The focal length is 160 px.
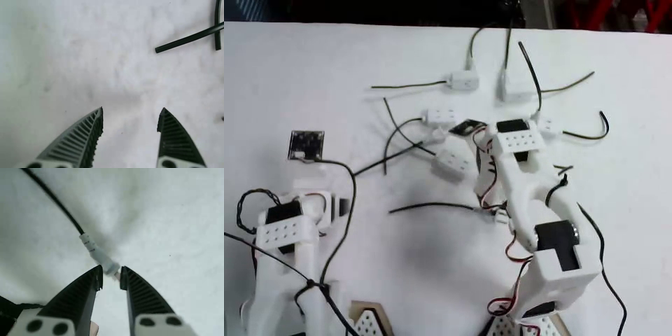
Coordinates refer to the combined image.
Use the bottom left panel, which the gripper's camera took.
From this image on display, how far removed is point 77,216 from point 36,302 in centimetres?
15.2

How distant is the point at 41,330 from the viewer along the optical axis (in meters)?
0.07

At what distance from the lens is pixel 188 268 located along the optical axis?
5.51 inches

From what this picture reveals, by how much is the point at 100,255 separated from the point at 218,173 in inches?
3.65

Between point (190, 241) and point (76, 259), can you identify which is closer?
point (190, 241)

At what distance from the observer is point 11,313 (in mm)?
217

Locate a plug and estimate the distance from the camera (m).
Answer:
(99,255), 0.126 m

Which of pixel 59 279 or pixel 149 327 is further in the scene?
pixel 59 279

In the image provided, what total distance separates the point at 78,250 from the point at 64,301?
2.49 inches

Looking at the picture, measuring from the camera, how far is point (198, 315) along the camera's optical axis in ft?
0.58

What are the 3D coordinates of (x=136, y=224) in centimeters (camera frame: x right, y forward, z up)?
(2.0, 12.1, 1.9)

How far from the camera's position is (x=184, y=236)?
12.1 centimetres

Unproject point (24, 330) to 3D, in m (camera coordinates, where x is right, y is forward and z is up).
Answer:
(-0.037, 0.069, -0.035)

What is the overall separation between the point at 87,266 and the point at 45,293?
8.1cm

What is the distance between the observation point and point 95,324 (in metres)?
0.23

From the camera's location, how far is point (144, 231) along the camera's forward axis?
12.4cm

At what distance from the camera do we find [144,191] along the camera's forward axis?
105 mm

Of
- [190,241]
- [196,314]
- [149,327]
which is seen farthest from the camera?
[196,314]
